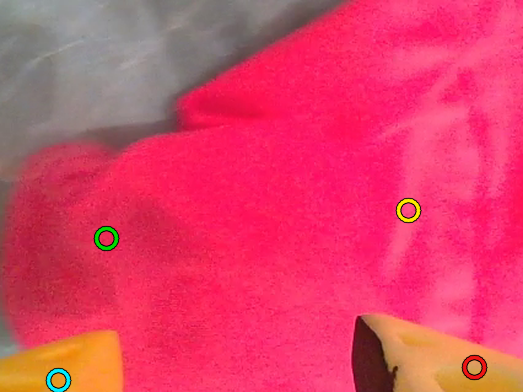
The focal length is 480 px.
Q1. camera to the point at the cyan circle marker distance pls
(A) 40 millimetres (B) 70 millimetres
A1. (B) 70 millimetres

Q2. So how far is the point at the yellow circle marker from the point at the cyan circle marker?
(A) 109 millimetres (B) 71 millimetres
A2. (A) 109 millimetres

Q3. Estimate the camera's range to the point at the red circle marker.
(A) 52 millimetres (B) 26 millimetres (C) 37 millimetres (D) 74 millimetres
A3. (D) 74 millimetres

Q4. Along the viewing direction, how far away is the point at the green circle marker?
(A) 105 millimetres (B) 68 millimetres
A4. (A) 105 millimetres

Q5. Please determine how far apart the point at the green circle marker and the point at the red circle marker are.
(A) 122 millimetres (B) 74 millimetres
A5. (B) 74 millimetres

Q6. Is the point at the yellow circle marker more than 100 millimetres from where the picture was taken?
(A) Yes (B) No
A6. (A) Yes

